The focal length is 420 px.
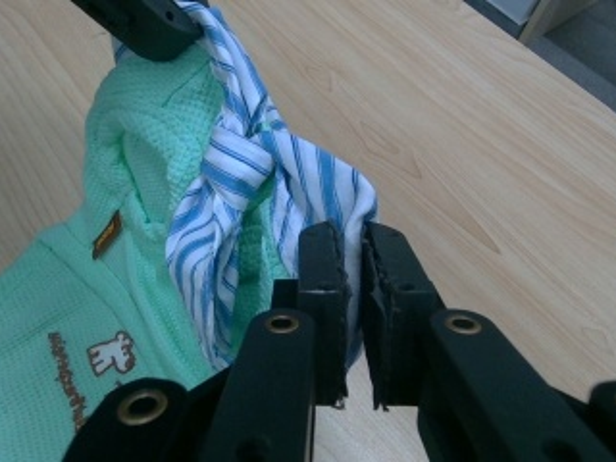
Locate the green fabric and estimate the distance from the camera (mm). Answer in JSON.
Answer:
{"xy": [20, 318], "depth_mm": 211}

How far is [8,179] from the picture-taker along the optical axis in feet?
0.86

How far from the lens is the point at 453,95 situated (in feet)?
1.09

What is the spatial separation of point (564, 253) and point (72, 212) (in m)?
0.31

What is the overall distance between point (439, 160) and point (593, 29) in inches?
57.50

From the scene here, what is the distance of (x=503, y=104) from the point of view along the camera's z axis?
0.33m

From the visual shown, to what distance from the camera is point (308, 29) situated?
355mm

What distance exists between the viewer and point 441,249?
26.3 cm

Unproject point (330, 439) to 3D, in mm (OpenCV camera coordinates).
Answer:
(11, 103, 205)

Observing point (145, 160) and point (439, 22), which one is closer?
point (145, 160)

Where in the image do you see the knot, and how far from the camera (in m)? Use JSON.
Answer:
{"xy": [237, 168], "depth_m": 0.101}

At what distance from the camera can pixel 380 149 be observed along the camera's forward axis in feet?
0.98

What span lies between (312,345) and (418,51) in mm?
350

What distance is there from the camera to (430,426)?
0.229 ft

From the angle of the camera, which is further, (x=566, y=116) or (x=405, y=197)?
(x=566, y=116)

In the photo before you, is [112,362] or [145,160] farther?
[112,362]

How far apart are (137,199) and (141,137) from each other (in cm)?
3.9

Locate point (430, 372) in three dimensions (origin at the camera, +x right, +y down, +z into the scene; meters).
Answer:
(0.021, 0.024, 0.071)

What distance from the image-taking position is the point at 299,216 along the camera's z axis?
98 mm
